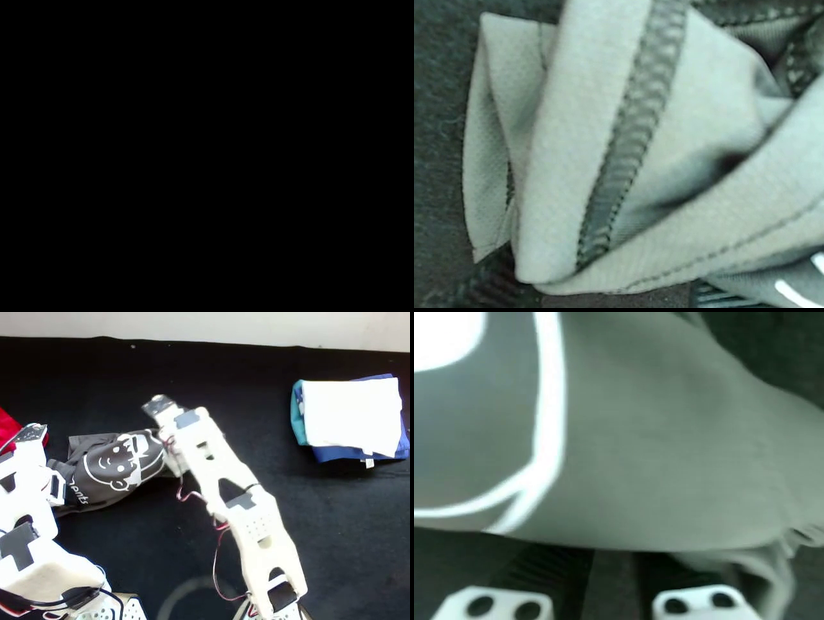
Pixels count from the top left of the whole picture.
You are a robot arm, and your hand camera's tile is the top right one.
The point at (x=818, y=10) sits 0.090 m from the camera.
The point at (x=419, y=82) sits 0.102 m from the camera.
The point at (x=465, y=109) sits 0.105 m from the camera.
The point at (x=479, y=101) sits 0.103 m from the camera.
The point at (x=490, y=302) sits 0.088 m from the camera.
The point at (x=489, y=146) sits 0.106 m from the camera.
